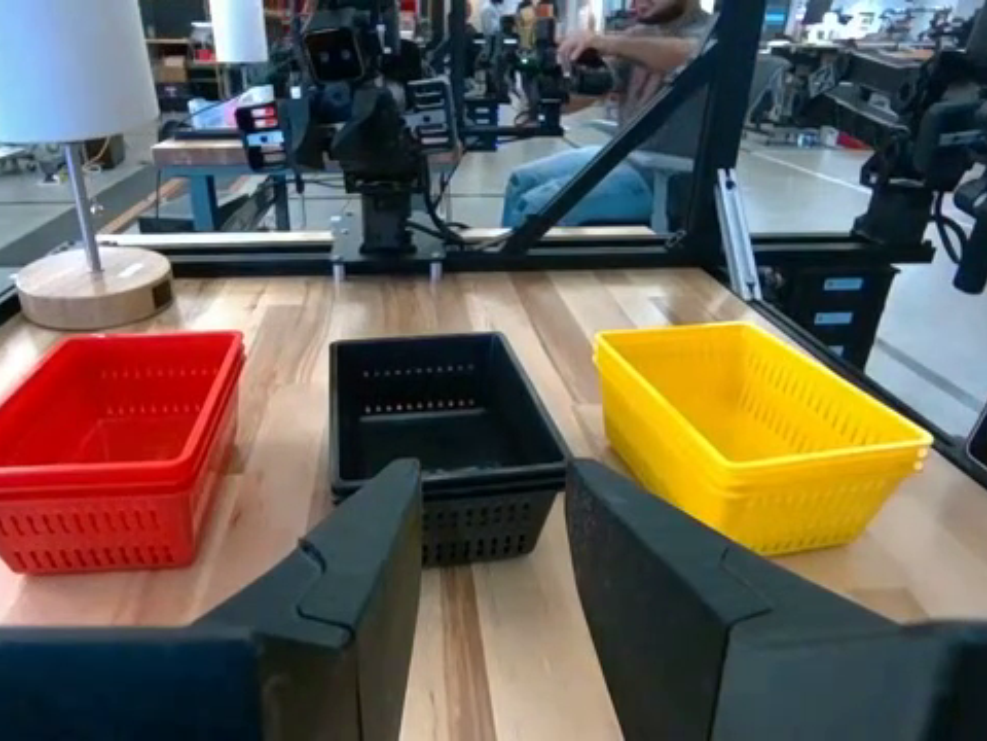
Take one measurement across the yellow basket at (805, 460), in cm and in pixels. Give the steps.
True size ≈ 17.8 cm
Edges: (596, 342), (875, 512)
Size in the image = √((875 - 596)² + (512 - 342)²) = 327 px
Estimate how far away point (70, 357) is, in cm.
42.3
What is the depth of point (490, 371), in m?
0.464
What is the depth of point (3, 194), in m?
4.131
